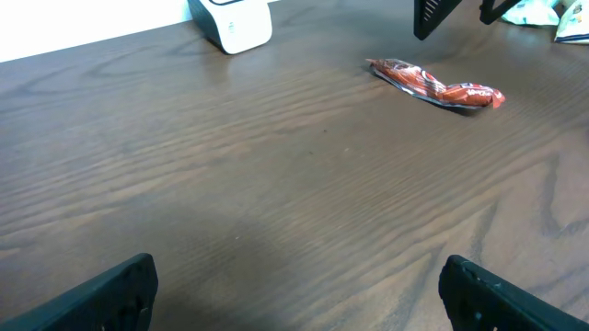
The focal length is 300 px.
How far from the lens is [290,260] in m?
0.234

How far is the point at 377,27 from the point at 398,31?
36mm

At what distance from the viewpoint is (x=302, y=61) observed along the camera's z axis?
43.7 centimetres

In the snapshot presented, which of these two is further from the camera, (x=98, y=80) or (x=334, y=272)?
(x=98, y=80)

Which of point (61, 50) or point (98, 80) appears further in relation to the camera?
point (61, 50)

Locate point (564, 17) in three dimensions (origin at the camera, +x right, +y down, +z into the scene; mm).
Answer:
(448, -250, 496)

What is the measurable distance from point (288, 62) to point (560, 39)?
457mm

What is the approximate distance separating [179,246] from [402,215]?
190 millimetres

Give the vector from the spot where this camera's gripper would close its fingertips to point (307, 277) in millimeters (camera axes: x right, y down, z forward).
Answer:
(9, 50, 130)

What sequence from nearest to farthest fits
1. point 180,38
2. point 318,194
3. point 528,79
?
1. point 318,194
2. point 528,79
3. point 180,38

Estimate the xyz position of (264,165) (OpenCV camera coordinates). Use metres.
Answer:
(-0.032, 0.000, 0.299)

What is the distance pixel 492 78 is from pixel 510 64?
60 mm

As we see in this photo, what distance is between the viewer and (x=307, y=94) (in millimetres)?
382

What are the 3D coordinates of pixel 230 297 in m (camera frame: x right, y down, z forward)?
(-0.048, 0.094, 0.214)

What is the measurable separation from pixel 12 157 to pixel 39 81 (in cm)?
14.6

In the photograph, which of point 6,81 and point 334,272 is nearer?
point 334,272

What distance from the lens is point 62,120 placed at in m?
0.337

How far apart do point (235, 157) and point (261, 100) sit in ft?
0.326

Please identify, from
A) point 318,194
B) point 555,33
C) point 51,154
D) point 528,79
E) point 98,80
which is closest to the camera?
point 318,194

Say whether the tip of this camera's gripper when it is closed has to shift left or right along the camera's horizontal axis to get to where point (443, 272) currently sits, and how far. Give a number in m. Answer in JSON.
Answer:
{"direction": "right", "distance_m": 0.047}

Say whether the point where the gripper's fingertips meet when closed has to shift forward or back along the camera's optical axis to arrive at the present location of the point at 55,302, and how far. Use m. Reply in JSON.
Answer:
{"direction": "back", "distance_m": 0.028}

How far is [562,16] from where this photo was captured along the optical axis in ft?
1.647

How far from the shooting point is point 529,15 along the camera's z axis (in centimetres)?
51.7

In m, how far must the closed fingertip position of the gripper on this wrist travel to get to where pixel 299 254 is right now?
0.147

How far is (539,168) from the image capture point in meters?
0.307

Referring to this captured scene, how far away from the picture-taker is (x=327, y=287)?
22.1cm

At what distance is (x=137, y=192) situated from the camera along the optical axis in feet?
0.895
